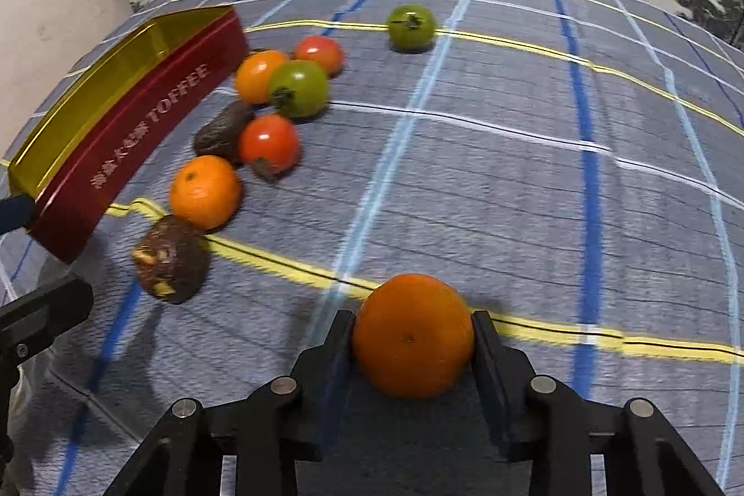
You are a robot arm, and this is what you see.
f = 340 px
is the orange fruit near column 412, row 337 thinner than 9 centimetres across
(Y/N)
Y.

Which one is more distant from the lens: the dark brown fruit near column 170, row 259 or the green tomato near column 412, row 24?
The green tomato.

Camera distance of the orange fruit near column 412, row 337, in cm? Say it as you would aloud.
Nine centimetres.

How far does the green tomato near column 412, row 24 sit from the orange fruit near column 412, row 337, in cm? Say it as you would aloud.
Twenty-one centimetres.

